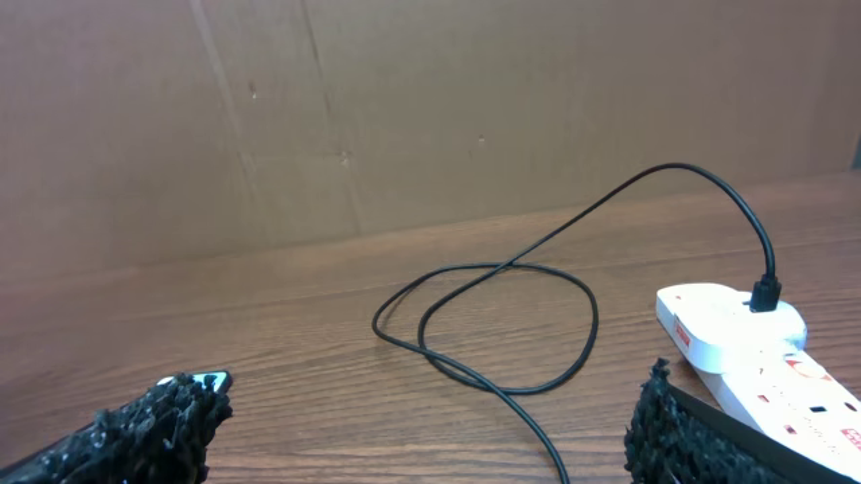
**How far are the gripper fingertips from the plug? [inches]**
10.9 inches

